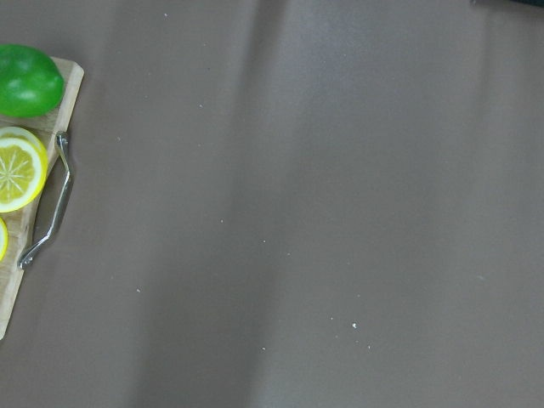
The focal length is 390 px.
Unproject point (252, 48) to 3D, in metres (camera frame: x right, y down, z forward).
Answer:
(-0.018, -0.138, 0.350)

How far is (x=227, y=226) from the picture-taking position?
330 millimetres

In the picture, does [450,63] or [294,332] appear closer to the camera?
[294,332]

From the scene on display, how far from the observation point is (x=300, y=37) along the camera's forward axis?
1.147 ft

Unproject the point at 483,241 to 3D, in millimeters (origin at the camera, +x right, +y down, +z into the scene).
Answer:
(172, 32, 322)

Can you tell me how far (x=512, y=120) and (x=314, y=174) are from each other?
17.6 cm

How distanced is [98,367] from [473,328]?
304 mm

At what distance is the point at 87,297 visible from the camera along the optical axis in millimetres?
325

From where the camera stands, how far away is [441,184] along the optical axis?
0.329 metres

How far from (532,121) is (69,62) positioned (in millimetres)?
399

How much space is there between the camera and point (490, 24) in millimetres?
346

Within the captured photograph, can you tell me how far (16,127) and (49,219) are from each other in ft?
0.260

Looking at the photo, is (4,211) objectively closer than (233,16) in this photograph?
Yes

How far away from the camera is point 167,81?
34.8 centimetres

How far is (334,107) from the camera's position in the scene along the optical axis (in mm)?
340

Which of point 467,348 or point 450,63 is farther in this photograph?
point 450,63

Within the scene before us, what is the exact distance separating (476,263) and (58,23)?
0.423 meters

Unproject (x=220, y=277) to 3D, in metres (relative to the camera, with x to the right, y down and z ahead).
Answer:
(-0.043, 0.062, 0.324)

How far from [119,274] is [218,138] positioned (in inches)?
5.59

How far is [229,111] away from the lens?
343 mm

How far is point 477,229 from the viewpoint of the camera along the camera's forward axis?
324mm
